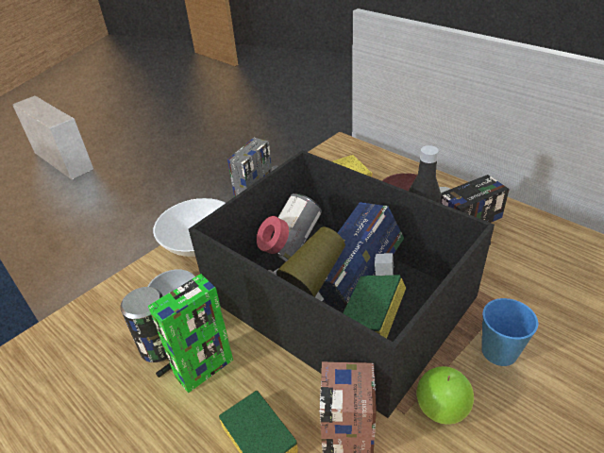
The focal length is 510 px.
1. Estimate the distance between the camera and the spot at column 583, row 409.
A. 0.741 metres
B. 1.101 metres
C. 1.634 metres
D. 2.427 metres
A.
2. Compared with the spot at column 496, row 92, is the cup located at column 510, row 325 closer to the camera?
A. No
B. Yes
B.
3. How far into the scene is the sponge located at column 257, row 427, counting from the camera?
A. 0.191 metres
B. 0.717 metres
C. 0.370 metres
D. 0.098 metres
B.
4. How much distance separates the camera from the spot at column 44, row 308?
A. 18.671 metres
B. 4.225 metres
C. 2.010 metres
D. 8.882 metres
C.
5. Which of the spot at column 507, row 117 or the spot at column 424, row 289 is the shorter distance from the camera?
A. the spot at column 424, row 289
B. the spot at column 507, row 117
A.
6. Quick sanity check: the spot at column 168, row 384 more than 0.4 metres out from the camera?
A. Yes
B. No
A.
